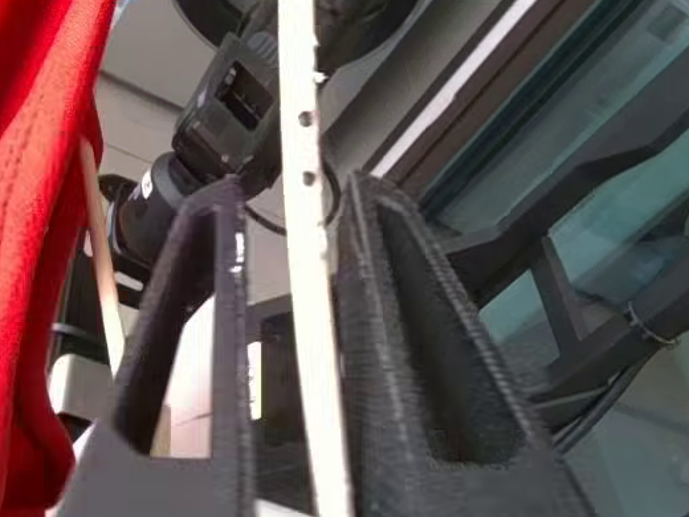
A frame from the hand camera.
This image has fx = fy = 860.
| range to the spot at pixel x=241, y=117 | 0.58 m |
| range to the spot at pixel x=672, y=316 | 0.30 m |
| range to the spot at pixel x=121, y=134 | 1.64 m |
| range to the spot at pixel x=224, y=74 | 0.56 m |
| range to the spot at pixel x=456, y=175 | 1.94 m |
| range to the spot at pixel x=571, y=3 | 1.67 m |
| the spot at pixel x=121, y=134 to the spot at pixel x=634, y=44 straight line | 0.99 m |
